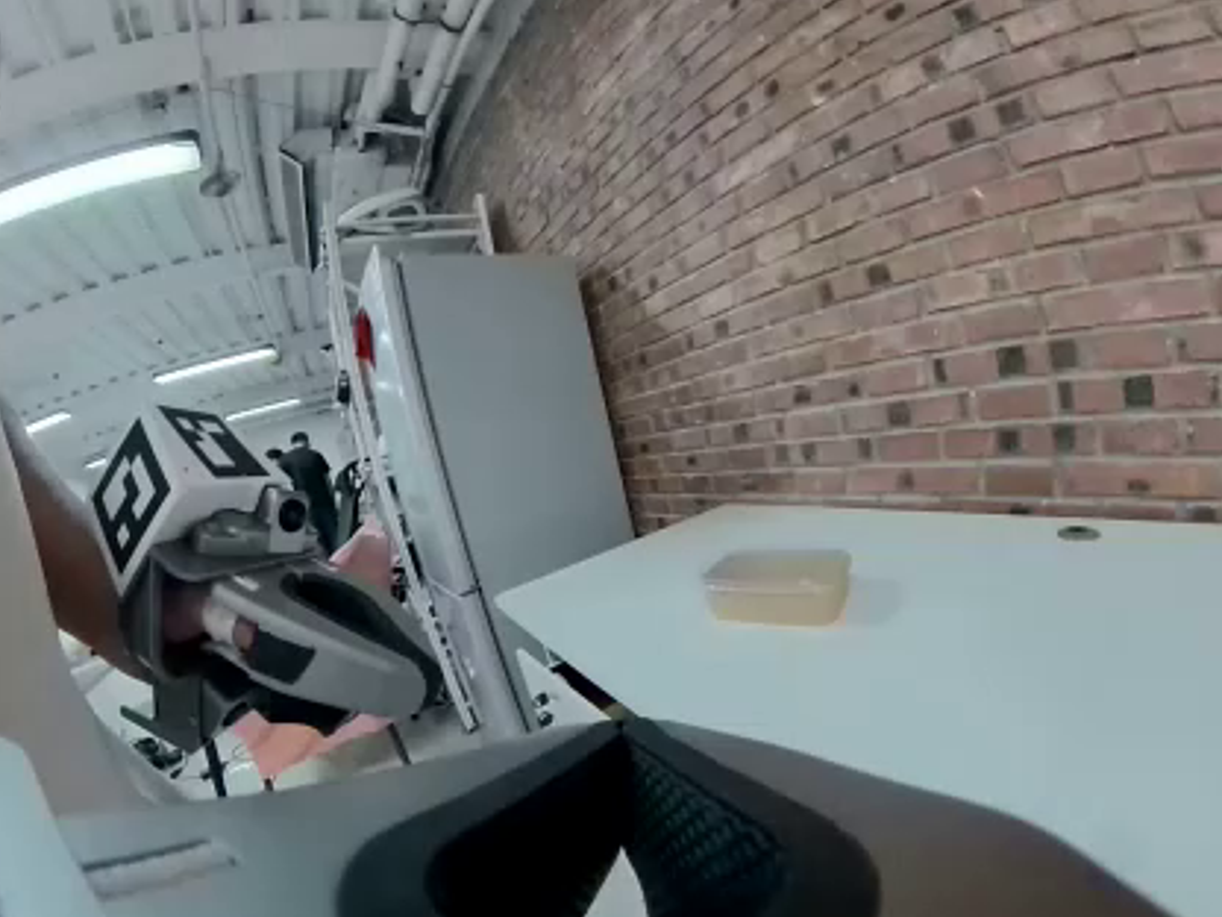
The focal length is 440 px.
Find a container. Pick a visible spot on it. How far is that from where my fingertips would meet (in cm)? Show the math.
Where the fingertips would meet: at (607, 716), depth: about 10.7 cm
Container: at (779, 592), depth: about 44.4 cm
Ahead = object depth - fingertip depth = 44.4 - 10.7 = 33.7 cm
Right of the fingertips: about 15.7 cm
Down from the fingertips: about 3.5 cm
Total distance = sqrt(ahead^2 + right^2 + down^2) = sqrt(33.7^2 + 15.7^2 + 3.5^2) = 37.3 cm
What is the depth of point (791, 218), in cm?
71.4
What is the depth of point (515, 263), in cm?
107.7
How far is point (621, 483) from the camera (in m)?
1.30
